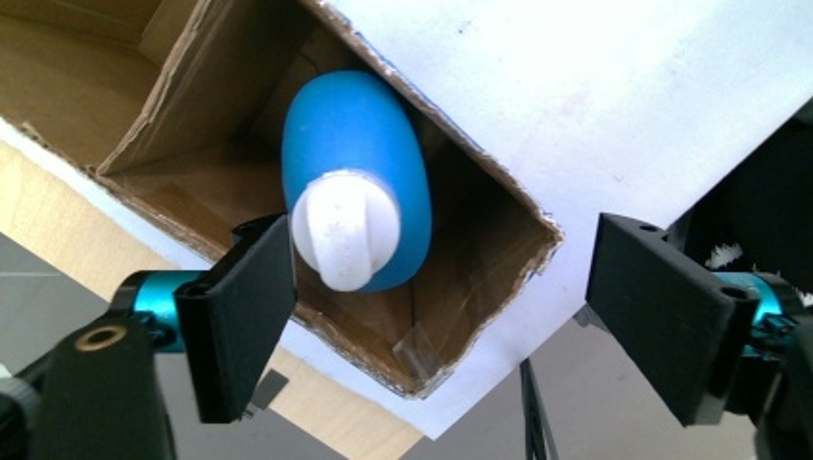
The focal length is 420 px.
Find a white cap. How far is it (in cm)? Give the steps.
Location: (346, 221)
Endpoints: (306, 187), (384, 265)
Size in pixels = sqrt((384 - 306)**2 + (265 - 187)**2) = 110 px
Actual size ~ 3.2 cm
Depth = focal length * actual size / size in pixels = 420 * 3.2 / 110 = 12.2 cm
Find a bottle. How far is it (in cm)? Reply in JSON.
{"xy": [353, 173], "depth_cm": 12.3}
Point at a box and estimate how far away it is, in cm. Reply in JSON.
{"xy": [173, 127], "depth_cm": 16.9}
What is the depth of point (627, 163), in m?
0.31
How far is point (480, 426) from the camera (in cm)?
127.7
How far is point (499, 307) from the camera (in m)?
0.17
